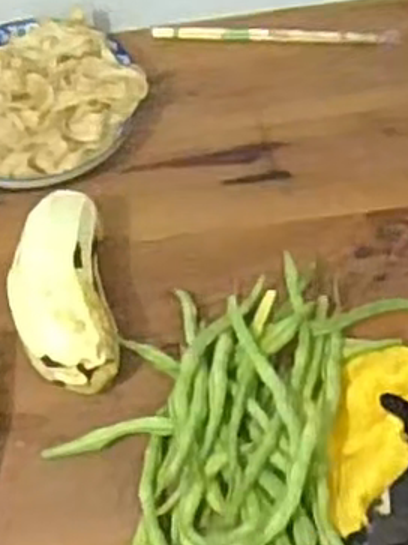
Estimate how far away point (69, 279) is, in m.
0.651
